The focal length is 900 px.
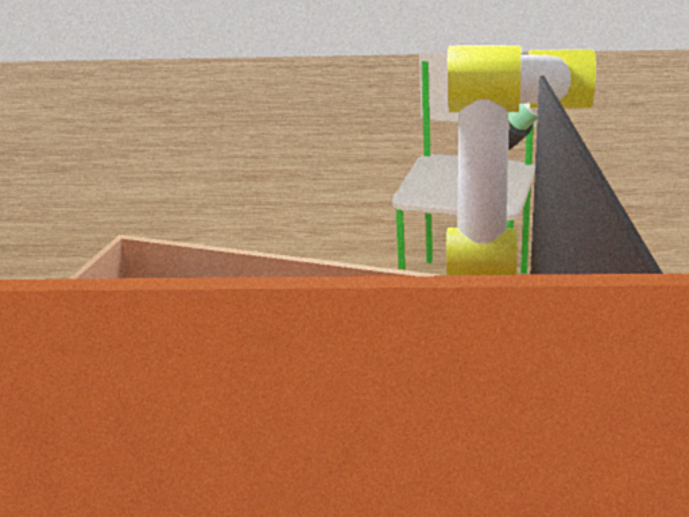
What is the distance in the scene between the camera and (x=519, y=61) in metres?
1.385

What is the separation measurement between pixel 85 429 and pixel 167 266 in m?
0.688

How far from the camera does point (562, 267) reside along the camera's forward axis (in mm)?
1222

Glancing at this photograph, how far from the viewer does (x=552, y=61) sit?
1.543m

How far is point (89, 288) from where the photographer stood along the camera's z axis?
0.839m

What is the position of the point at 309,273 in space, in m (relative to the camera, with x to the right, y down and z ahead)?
(-0.057, 0.024, 1.493)

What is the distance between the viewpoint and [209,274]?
5.146ft

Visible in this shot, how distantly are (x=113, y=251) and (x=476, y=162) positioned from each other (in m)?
0.639

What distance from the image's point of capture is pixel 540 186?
1.351 m

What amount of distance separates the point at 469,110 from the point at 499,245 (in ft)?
0.722

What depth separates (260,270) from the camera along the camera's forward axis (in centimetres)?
152.5

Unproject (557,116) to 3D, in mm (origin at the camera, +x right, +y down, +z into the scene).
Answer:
(288, -192, 1201)

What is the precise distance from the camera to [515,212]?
114.83 inches

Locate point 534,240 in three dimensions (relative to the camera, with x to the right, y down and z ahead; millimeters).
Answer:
(304, -29, 1421)

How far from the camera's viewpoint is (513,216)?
2.915 meters
